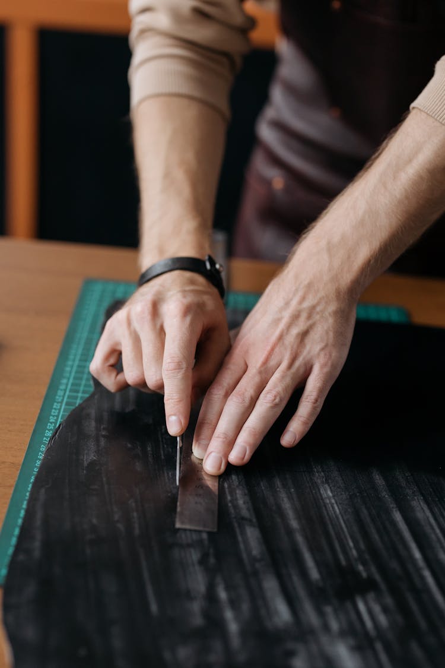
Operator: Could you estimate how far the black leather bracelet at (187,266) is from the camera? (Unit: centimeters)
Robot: 89
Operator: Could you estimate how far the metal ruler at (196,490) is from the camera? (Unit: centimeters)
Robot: 78
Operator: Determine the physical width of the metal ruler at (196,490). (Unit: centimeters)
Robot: 3
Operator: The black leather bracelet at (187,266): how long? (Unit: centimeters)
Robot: 7
